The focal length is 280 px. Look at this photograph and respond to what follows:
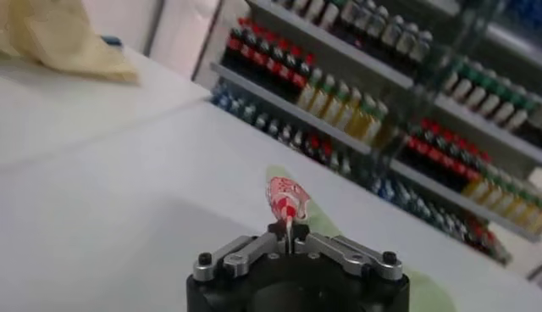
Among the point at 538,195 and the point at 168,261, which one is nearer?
the point at 168,261

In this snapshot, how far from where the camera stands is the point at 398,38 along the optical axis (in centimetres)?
126.9

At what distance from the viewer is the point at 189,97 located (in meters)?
0.580

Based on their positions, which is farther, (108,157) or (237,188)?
(237,188)

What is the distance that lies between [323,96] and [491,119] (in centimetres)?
81.0

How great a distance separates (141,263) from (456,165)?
1.538 meters

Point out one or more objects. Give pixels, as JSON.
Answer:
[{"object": "printed fabric", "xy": [286, 199]}]

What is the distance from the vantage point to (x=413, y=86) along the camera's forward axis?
128.1 centimetres

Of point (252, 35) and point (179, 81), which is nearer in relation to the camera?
point (179, 81)

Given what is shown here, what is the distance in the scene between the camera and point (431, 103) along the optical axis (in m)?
1.208

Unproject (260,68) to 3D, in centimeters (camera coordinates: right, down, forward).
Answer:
(-5.3, -45.2, 137.1)

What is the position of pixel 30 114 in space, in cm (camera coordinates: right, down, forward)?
(-26.9, -5.2, 30.9)

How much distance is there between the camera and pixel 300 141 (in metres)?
1.454

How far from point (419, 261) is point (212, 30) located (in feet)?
3.927

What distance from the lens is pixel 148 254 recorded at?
23.4 centimetres

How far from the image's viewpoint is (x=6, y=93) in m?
0.319

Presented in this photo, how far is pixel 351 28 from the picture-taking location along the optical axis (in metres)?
1.287

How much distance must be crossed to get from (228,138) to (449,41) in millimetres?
1172
